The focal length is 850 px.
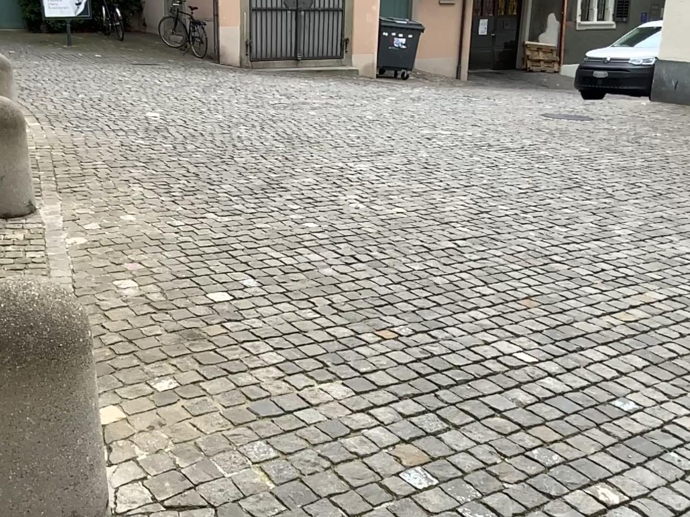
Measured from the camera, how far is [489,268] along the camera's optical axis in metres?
4.91

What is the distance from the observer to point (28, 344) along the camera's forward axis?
80.8 inches

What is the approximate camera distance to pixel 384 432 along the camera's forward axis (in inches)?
115

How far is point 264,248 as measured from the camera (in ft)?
16.0

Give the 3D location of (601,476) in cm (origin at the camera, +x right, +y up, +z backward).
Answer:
(83, -71, -282)

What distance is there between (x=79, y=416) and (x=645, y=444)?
198 cm

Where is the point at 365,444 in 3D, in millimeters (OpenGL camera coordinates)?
(66, -621, -2832)

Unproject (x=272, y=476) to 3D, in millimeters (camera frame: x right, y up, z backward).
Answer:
(-222, -670, -2586)

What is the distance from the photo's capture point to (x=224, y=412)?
2.93 meters

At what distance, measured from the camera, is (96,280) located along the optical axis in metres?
4.07

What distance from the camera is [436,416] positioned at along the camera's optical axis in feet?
10.1

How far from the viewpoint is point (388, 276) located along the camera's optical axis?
459cm

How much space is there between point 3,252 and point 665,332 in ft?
11.0

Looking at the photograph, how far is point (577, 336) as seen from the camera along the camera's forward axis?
4009 millimetres
